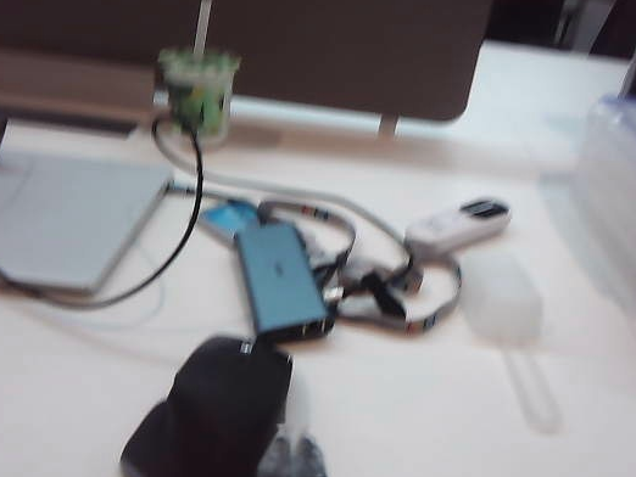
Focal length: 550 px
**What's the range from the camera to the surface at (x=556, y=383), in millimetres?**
382 mm

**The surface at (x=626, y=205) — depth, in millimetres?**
517 mm

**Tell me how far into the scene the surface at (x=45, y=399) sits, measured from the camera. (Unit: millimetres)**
337 mm

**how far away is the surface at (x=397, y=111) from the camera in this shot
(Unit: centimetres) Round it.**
75 cm

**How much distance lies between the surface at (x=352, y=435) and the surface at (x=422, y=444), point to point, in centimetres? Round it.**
4 cm

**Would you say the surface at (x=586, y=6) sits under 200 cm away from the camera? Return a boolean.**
false

